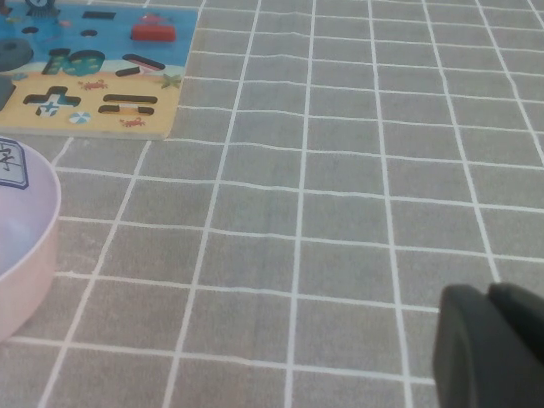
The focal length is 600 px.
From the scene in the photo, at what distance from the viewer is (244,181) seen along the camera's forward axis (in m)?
0.35

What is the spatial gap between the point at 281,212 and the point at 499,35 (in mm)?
287

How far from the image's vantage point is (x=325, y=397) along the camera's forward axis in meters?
0.25

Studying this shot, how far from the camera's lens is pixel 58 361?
25.4 centimetres

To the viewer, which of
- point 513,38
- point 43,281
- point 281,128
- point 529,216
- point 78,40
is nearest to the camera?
point 43,281

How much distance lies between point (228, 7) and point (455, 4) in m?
0.20

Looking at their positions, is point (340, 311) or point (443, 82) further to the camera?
point (443, 82)

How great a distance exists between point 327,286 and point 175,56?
241 mm

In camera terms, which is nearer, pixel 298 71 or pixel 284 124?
pixel 284 124

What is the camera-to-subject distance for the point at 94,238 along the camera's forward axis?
309 mm

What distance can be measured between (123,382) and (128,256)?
7.2cm

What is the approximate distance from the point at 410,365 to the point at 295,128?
0.18 meters

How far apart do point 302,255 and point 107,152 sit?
142 millimetres

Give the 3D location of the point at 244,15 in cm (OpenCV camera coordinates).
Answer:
(-2.4, -16.1, 51.9)

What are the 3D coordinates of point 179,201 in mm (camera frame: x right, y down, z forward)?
(-51, -1, 334)

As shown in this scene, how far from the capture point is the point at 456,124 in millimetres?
403

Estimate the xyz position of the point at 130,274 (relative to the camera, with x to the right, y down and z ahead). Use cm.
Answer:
(-6.9, 3.4, 29.2)

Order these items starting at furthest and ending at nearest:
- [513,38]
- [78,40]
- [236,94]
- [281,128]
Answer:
1. [513,38]
2. [78,40]
3. [236,94]
4. [281,128]

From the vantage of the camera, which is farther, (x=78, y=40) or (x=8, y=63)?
(x=78, y=40)

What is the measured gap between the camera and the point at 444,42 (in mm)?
492

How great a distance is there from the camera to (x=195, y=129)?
38.8 centimetres

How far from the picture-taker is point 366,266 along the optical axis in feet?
0.99

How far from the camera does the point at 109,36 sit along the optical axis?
0.47 metres
